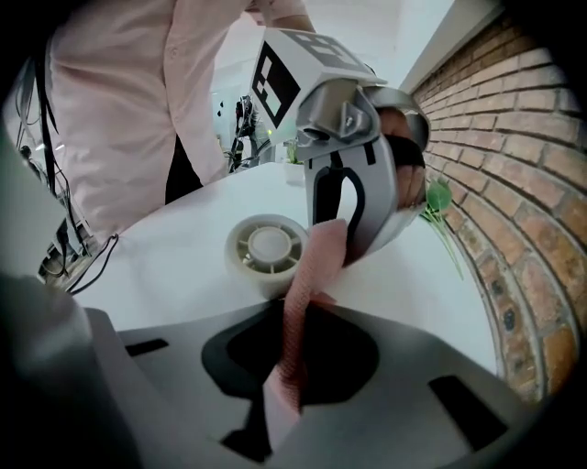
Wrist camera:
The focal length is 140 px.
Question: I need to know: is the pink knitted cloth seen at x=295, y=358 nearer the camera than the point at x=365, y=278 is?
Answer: Yes.

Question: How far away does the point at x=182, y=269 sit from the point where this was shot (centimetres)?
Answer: About 11.8 cm.

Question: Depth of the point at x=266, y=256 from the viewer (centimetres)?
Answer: About 9.7 cm.

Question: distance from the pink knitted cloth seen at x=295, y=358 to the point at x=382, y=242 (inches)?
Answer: About 4.3 in.

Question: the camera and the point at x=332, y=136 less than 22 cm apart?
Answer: Yes.

